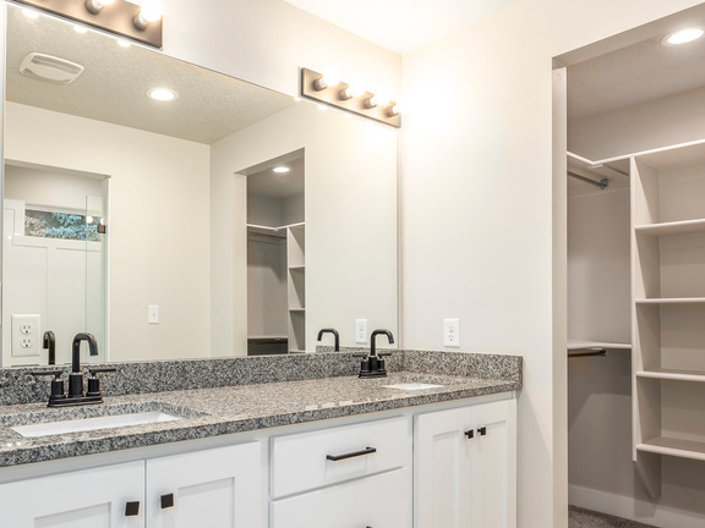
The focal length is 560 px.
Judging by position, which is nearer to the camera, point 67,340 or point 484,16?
point 67,340

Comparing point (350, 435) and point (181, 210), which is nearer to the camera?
point (350, 435)

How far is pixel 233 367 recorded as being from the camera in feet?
6.66

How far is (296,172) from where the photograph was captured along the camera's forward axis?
242cm

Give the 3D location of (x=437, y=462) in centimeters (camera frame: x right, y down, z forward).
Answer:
(27, 66, 187)

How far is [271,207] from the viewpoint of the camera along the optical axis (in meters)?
2.30

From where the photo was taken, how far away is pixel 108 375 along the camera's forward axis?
64.4 inches

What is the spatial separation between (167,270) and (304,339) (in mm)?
698

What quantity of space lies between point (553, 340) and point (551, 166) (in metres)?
0.66

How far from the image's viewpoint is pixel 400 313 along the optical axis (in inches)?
107

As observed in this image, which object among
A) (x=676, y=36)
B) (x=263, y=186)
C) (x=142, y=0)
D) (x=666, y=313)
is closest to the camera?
(x=142, y=0)

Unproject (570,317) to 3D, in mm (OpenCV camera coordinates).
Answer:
(1353, 360, 3848)

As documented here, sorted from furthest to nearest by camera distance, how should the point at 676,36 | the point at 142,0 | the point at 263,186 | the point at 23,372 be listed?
1. the point at 676,36
2. the point at 263,186
3. the point at 142,0
4. the point at 23,372

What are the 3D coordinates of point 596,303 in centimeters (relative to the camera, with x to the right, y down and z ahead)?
(145, 26, 372)

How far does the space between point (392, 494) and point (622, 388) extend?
2.43 meters

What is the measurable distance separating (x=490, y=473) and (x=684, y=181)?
2.23m

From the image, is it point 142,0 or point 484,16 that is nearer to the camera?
point 142,0

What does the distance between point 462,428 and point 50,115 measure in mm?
1698

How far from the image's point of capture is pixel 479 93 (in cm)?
257

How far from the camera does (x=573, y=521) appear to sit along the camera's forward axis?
3.45 metres

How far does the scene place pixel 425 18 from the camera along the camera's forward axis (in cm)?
257

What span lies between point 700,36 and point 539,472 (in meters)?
2.06

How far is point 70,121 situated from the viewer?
66.7 inches
